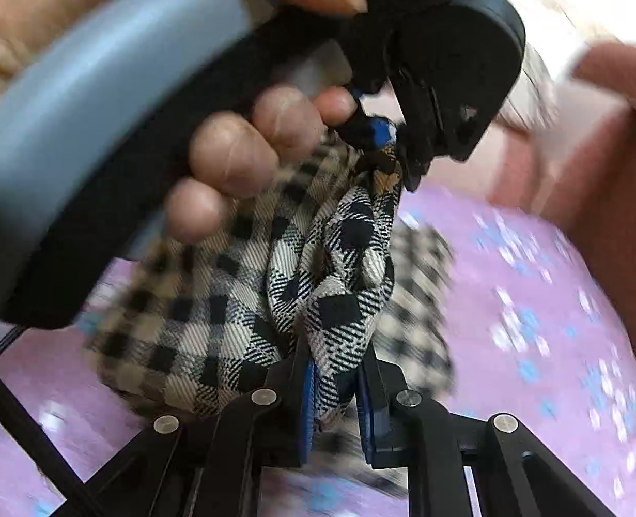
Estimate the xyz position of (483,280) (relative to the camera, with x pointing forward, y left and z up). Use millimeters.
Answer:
(356, -205, -28)

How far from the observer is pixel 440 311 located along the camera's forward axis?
302mm

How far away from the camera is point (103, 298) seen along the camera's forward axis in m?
0.23

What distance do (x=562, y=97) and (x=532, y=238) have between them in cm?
41.6

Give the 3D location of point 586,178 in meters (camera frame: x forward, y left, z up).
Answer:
(0.496, -0.584, 0.174)

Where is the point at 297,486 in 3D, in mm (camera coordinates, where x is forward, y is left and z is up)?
(157, 14, -138)

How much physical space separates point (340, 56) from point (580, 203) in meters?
0.74

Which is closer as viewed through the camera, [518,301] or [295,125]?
[295,125]

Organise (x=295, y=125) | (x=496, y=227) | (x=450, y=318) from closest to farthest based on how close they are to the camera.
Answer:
1. (x=295, y=125)
2. (x=450, y=318)
3. (x=496, y=227)

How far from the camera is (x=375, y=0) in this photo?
5.4 cm

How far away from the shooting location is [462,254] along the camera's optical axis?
1.289ft

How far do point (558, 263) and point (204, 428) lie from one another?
586mm

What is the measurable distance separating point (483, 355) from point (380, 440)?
250 mm

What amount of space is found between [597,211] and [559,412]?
53.0cm

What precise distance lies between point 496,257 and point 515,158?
28.8 centimetres

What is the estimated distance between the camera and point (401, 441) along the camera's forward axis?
6.4cm

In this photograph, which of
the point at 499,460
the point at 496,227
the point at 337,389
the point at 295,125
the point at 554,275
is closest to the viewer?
the point at 499,460

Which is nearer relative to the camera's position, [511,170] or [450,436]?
[450,436]

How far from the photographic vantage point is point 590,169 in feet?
1.58

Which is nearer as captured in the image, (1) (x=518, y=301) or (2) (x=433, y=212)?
(1) (x=518, y=301)

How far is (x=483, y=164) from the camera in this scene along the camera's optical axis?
21.35 inches

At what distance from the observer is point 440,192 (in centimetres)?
54.6

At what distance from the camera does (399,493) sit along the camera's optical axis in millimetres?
159
